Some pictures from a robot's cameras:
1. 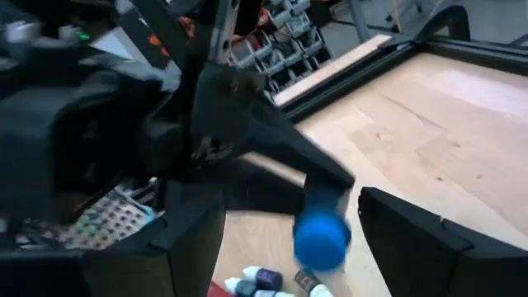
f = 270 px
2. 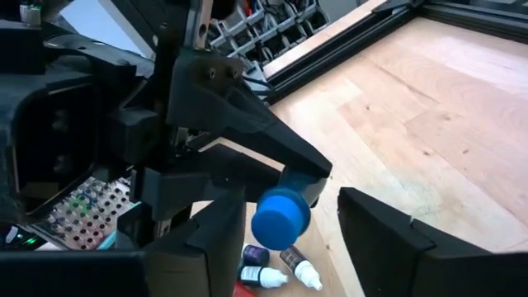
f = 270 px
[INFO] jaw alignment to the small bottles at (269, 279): 0.3 inches left / 5.7 inches down.
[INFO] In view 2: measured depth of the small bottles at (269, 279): 9.8 inches.
